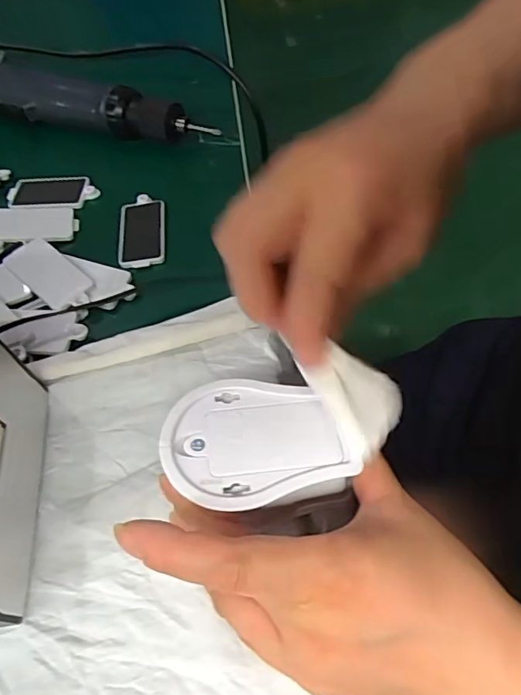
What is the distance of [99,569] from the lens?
255 mm

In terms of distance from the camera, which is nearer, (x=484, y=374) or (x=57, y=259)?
(x=57, y=259)

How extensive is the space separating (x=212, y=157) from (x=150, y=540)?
0.322 m

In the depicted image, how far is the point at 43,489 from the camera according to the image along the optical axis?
28.0 centimetres

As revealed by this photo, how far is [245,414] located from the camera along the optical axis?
0.786 feet

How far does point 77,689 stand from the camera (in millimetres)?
228

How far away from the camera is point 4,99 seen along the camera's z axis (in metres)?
0.439

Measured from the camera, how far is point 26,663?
235 mm

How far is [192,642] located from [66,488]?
107 millimetres

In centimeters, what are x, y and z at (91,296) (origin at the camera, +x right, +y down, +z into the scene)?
(-11.3, -3.4, 33.9)

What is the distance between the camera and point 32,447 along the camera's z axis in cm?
28.9

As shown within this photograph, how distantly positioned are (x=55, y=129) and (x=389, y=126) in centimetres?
33.4

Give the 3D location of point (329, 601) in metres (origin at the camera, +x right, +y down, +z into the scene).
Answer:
(0.025, 0.094, 0.185)

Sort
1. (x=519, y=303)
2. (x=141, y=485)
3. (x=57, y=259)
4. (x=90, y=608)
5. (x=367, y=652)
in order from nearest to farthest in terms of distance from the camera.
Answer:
(x=367, y=652)
(x=90, y=608)
(x=141, y=485)
(x=57, y=259)
(x=519, y=303)

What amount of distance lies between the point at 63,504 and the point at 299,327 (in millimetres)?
167

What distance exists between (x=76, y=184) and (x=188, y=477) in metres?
0.287

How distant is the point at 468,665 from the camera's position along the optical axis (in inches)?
7.26

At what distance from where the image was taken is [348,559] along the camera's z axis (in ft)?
0.620

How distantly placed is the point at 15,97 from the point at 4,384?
0.283m

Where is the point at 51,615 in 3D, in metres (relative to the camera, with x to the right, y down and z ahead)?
(-0.102, 0.131, 0.246)

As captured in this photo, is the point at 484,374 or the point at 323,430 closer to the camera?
the point at 323,430

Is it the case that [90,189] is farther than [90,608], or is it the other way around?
[90,189]

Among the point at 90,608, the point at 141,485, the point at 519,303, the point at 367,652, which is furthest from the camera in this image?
the point at 519,303
